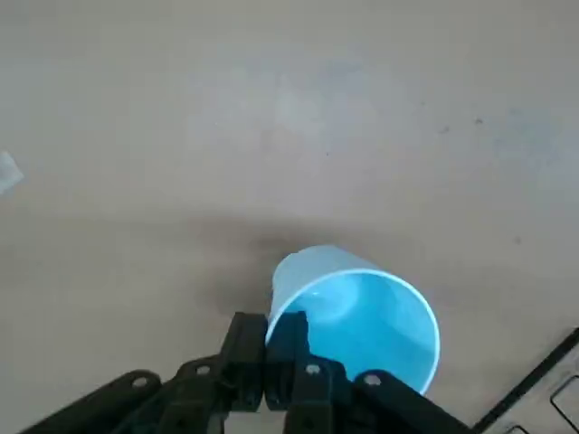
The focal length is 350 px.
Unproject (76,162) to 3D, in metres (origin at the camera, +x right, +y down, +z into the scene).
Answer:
(-0.218, -0.059, 0.350)

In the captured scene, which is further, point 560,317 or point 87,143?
point 560,317

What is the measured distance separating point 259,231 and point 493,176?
0.253 m

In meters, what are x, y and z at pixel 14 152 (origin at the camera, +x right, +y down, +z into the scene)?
(-0.278, -0.069, 0.347)

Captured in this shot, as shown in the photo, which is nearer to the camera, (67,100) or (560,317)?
(67,100)

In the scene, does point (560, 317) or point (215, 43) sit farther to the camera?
point (560, 317)

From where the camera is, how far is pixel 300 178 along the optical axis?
360 mm

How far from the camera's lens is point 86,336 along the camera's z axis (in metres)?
0.378

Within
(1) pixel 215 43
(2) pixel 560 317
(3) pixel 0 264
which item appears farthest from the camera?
(2) pixel 560 317

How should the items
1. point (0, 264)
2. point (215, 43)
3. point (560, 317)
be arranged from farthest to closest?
1. point (560, 317)
2. point (0, 264)
3. point (215, 43)

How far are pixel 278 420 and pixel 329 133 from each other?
32.8 cm

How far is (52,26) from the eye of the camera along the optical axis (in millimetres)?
331

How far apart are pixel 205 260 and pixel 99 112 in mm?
182

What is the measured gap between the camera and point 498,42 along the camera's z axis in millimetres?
346

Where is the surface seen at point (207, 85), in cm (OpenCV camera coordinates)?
(-8.3, -13.3, 34.3)

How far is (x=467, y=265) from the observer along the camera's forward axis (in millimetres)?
379

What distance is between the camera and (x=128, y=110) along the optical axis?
34.5 centimetres

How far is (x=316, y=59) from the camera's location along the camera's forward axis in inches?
13.51

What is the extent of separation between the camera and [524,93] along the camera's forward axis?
0.354m

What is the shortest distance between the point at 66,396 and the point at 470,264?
1.546 ft

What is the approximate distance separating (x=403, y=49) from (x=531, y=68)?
0.132 meters

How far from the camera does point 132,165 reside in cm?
35.2

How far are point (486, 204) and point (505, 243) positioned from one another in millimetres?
49
